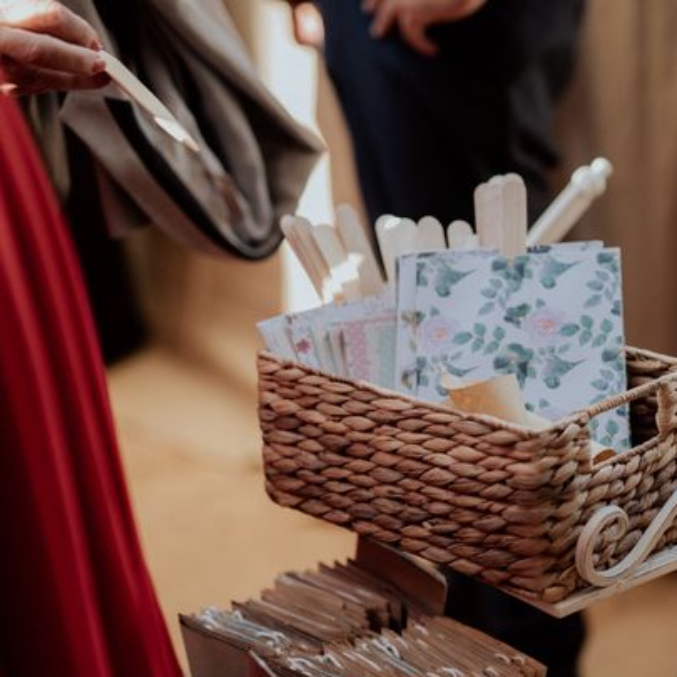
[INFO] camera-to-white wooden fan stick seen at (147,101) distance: 5.4 feet
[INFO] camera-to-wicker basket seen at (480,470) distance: 5.2 feet
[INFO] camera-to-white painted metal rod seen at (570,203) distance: 6.0 feet
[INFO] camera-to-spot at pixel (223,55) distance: 6.3 feet
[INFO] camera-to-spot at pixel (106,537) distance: 5.4 feet
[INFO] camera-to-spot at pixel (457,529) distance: 5.3 feet
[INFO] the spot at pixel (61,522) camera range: 5.2 feet
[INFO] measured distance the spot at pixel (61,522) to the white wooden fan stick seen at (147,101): 1.1 feet
